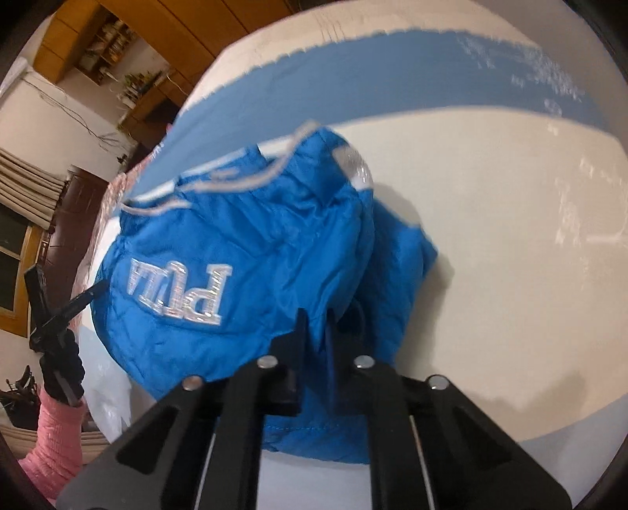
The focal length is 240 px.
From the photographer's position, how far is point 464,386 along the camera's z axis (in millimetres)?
139

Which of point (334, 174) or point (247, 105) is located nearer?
point (334, 174)

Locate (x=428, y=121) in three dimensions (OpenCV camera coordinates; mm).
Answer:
(129, -154, 216)

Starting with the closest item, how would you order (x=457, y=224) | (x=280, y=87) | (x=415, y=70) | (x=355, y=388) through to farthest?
(x=355, y=388) → (x=457, y=224) → (x=415, y=70) → (x=280, y=87)

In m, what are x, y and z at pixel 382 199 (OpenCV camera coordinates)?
(0.064, -0.054, 0.213)

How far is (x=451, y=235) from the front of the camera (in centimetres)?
17.8

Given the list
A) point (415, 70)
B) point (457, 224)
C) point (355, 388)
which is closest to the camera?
point (355, 388)

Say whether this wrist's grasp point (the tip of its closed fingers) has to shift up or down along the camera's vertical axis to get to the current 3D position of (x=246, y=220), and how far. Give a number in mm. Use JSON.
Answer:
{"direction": "up", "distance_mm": 68}

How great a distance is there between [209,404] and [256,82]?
533 millimetres

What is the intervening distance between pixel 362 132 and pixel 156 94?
8.448ft

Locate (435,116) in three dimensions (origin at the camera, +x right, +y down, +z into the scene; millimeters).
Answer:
(140, -162, 215)

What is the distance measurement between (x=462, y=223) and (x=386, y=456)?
0.19m

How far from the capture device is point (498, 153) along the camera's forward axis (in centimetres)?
17.5

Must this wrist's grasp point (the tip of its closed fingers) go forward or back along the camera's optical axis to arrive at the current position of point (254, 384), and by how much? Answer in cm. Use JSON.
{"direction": "back", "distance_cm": 6.1}

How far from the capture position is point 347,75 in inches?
11.46

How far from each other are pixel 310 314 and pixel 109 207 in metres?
2.32

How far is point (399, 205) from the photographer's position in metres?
0.20

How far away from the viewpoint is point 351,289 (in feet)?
0.41

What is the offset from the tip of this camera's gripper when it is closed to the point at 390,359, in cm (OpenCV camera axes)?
(4.8, 2.8, 0.9)

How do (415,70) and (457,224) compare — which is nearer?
(457,224)

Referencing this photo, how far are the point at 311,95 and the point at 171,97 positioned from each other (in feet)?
7.81

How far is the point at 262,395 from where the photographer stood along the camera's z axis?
0.220 ft

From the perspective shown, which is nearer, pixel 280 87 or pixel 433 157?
pixel 433 157

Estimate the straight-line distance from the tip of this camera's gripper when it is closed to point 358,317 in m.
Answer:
0.03

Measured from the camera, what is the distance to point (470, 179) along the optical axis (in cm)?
18.2

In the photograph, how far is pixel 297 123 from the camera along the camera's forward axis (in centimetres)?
29.2
